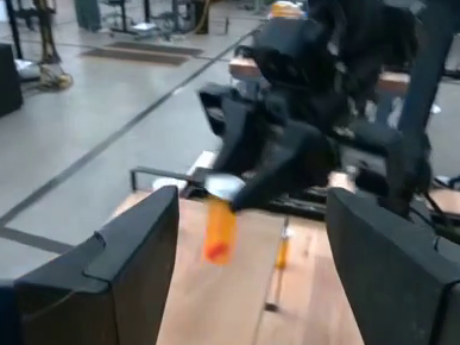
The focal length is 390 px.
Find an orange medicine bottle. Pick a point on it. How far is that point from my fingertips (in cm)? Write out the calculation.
Where the fingertips would meet: at (260, 206), depth ≈ 11.0 cm
Orange medicine bottle: at (224, 184), depth ≈ 26.3 cm
Ahead = object depth - fingertip depth = 26.3 - 11.0 = 15.3 cm
Right of the fingertips ≈ -1.0 cm
Down from the fingertips ≈ 1.2 cm
Total distance = √(ahead² + right² + down²) = √(15.3² + (-1.0)² + 1.2²) = 15.4 cm
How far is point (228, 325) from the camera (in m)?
0.321
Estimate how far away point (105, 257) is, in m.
0.065
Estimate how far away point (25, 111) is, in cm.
326.3
